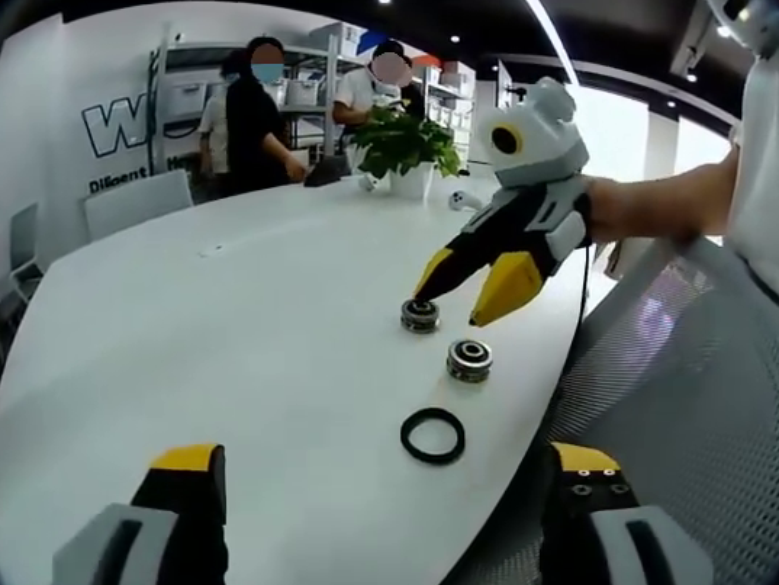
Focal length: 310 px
Prompt: Based on the image, is the small metal wheel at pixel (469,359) less than 1.9 cm across? (Y/N)
Response: N.

Prompt: Is the plant down or up from the small metal wheel as it appears in the image?
Response: Up.

Prompt: Toward the plant: does the small metal wheel go closer to the camera or farther from the camera?
Response: Farther.

